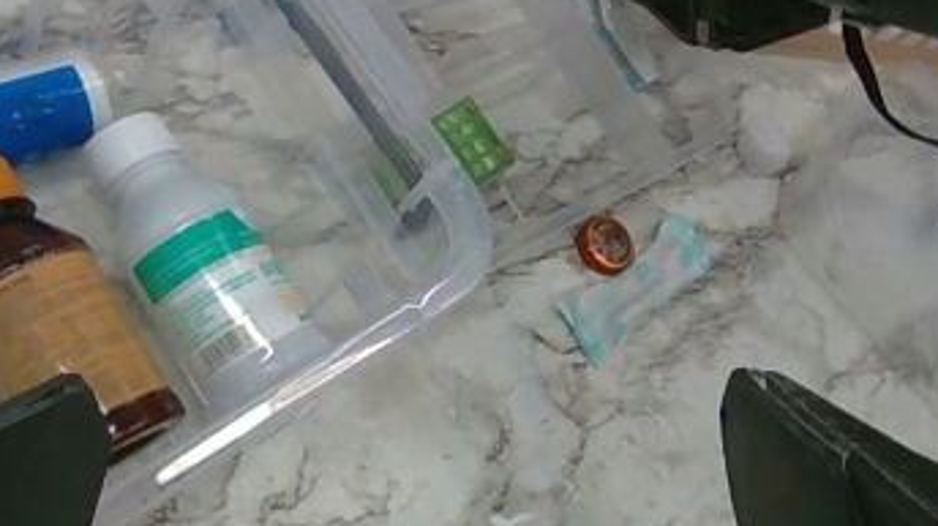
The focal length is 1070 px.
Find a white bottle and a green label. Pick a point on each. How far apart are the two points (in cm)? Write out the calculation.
White bottle: at (230, 314), depth ~ 32.5 cm
Green label: at (219, 235), depth ~ 33.1 cm
Difference across the image ~ 2.5 cm
Depth difference = 33.1 - 32.5 = 0.6 cm
Distance = sqrt(difference across the image**2 + depth difference**2) = sqrt(2.5**2 + 0.6**2) = 2.6 cm
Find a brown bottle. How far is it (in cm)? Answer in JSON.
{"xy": [31, 301], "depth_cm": 29.9}
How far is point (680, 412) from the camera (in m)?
0.447
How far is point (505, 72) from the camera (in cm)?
47.8
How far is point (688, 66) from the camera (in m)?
0.536
